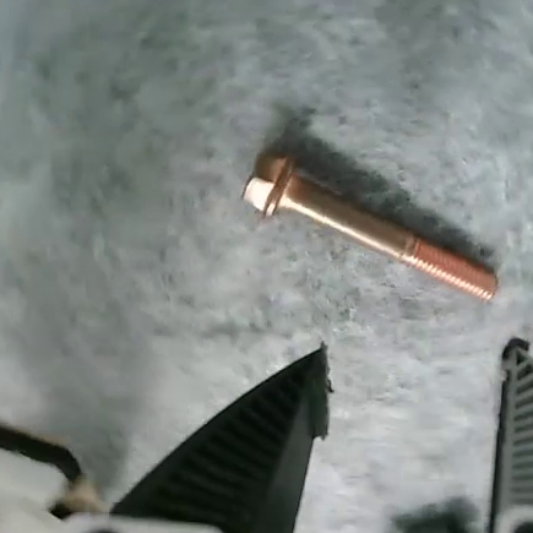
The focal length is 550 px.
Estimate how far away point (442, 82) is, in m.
0.137
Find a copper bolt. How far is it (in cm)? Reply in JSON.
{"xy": [277, 188], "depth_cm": 14.3}
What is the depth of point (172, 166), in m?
0.158
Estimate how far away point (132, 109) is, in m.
0.151
